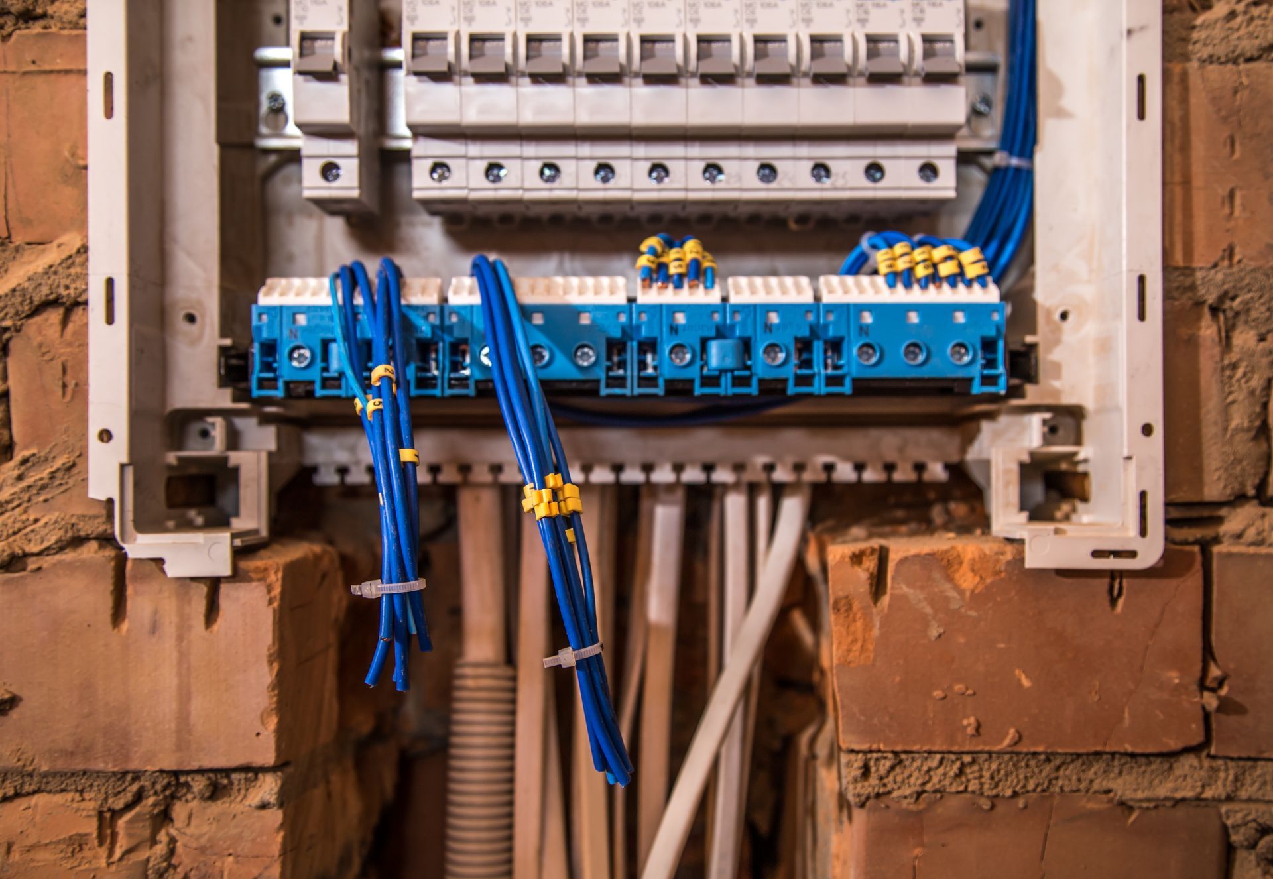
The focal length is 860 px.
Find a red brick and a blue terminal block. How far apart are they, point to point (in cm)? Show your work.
Red brick: at (1012, 650), depth ~ 28.1 cm
Blue terminal block: at (658, 337), depth ~ 28.4 cm
Offset in the image plane ~ 15.5 cm
Depth offset = 28.4 - 28.1 = 0.3 cm
Distance = sqrt(offset in the image plane**2 + depth offset**2) = sqrt(15.5**2 + 0.3**2) = 15.5 cm
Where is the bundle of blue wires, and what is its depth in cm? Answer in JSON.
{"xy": [549, 512], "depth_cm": 25.1}
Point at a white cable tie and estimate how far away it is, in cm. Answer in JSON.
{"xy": [386, 588], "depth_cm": 24.8}
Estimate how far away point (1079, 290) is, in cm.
29.7
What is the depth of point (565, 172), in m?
0.30
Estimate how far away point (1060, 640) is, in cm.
28.1
